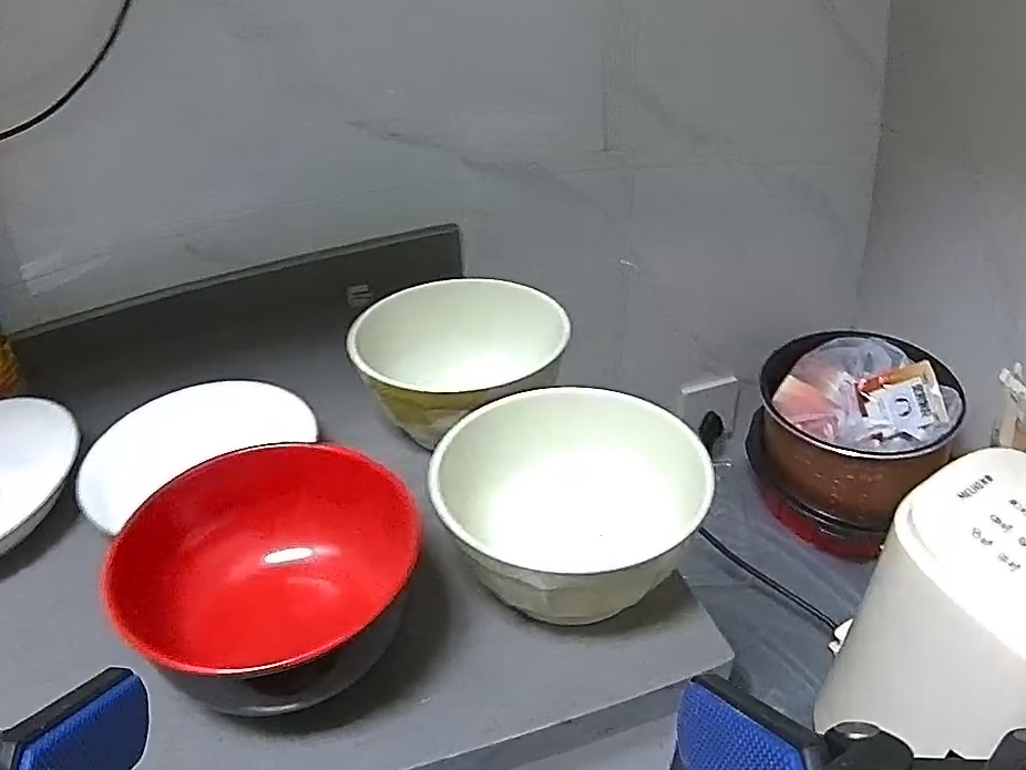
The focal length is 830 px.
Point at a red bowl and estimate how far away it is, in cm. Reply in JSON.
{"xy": [262, 560], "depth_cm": 46.2}
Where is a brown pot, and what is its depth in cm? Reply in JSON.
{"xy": [852, 484], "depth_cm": 68.7}
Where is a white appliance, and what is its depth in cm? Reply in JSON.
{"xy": [1006, 595], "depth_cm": 39.6}
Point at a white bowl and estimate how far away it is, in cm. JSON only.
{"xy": [568, 494], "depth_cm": 47.5}
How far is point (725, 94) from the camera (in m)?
0.724
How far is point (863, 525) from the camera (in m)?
0.706
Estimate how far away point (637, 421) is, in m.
0.455
